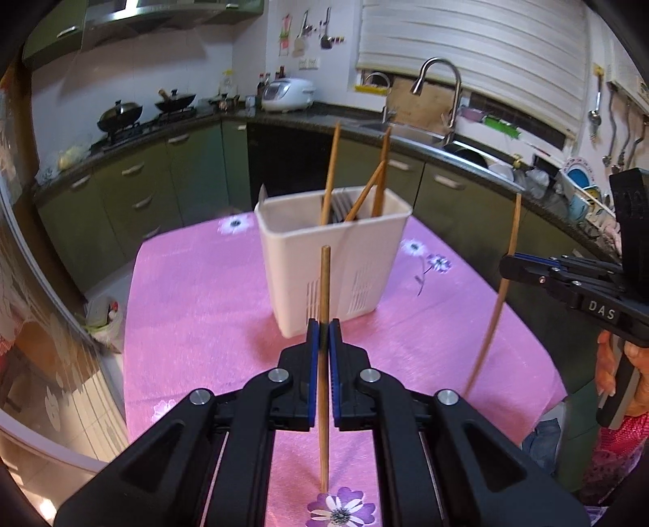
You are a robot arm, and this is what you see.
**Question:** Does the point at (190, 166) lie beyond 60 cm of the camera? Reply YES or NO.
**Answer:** YES

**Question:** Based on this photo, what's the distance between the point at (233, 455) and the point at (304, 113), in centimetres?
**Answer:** About 151.4 cm, straight-line.

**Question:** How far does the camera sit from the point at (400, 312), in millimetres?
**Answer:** 336 mm or so.

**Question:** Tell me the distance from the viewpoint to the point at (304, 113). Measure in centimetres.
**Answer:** About 124.2 cm.

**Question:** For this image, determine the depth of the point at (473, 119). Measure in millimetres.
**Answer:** Depth: 965 mm.

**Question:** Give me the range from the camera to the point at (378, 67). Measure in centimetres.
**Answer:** Around 114.4 cm.

